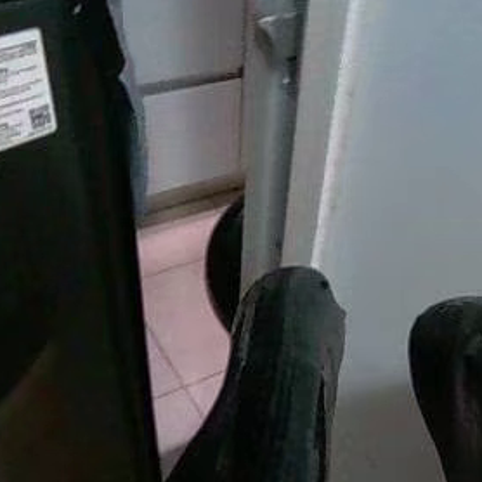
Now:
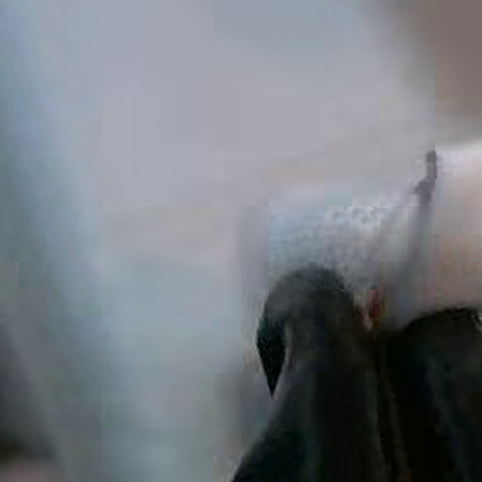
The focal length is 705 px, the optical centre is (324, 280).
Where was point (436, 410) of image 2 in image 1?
on the gripper
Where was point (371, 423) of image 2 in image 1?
on the gripper
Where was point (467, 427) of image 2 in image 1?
on the gripper
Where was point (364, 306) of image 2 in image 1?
moved
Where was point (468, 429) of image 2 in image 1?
on the gripper
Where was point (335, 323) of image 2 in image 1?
on the gripper
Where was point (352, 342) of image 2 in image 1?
on the gripper
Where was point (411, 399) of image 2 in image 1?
on the gripper
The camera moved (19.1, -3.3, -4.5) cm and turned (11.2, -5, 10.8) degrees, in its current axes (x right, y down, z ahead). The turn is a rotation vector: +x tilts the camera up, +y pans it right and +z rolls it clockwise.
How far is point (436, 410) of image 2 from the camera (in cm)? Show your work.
Match in image 1: it moves with the camera, so can't triangulate
Depth by eye ≈ 6.6 cm
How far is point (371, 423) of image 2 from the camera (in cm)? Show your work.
Match in image 1: it moves with the camera, so can't triangulate
Depth by eye ≈ 6.4 cm
